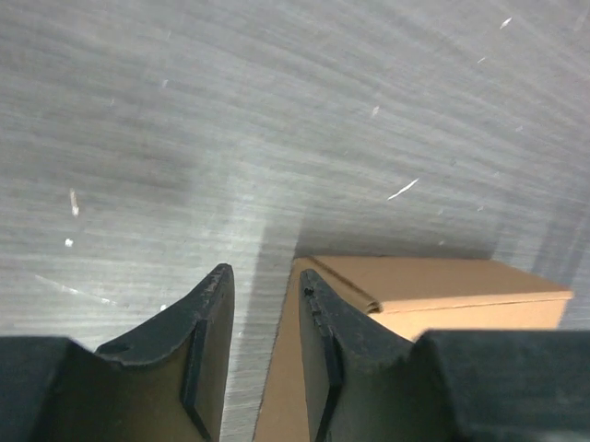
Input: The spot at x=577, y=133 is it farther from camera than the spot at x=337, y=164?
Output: yep
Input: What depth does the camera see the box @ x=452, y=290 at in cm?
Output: 22.3
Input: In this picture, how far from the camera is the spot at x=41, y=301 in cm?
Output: 16.5
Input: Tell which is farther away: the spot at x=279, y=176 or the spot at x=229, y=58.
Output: spot at x=279, y=176
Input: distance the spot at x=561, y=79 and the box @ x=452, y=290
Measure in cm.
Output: 19.7
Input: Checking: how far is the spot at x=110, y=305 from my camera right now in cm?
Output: 18.1
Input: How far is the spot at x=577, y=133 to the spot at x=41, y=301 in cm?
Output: 39.5
